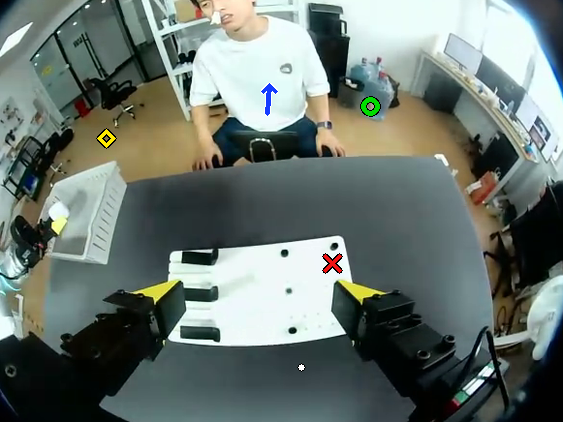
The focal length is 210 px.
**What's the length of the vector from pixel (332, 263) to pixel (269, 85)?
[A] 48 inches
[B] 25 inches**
[B] 25 inches

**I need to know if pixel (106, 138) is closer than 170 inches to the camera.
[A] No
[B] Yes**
[B] Yes

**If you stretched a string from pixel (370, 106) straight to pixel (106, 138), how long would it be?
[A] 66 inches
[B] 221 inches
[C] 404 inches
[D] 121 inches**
[D] 121 inches

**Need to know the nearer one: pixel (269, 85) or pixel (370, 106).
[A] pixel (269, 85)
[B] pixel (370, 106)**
[A] pixel (269, 85)

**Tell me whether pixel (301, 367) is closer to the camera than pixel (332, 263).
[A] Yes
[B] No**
[A] Yes

